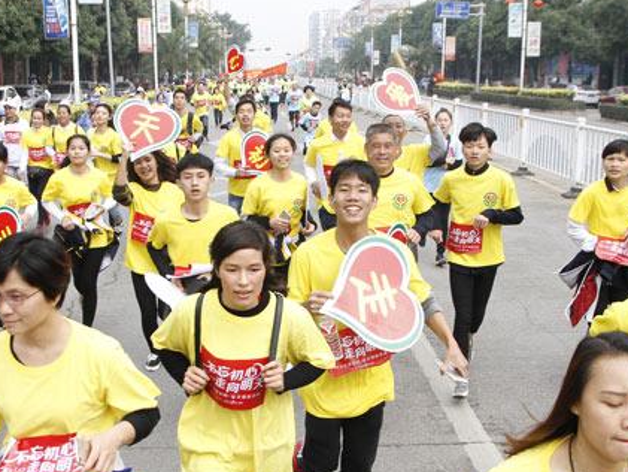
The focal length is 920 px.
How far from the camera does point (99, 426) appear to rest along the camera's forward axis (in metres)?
2.72

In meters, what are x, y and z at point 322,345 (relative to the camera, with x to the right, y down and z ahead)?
(0.03, 0.39, 3.25)

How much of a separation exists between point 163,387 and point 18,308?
152 inches

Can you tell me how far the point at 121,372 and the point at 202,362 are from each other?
465mm

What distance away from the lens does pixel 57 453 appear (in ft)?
8.58

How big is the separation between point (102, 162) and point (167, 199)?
185 inches

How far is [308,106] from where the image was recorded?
21.1 meters

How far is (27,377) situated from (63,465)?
0.28 meters

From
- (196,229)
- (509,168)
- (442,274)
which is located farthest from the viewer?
(509,168)

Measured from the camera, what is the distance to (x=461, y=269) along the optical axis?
20.5 feet

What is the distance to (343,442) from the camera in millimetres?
3924

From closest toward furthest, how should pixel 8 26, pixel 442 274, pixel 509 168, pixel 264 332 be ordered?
1. pixel 264 332
2. pixel 442 274
3. pixel 509 168
4. pixel 8 26

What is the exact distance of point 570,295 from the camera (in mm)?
9015

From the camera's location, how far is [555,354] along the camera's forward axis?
23.5 ft

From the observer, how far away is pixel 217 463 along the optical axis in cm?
316

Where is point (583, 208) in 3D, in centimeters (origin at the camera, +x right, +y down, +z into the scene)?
(176, -17, 624)

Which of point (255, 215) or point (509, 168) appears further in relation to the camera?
point (509, 168)

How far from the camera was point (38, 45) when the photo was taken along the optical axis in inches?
1548

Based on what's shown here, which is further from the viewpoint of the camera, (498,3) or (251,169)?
(498,3)

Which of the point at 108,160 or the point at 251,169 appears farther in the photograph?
the point at 108,160

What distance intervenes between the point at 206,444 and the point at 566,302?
6.28 meters

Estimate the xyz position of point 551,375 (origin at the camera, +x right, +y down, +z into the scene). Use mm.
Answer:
(1667, 992, 6621)

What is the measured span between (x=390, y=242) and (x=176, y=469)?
2.11 metres
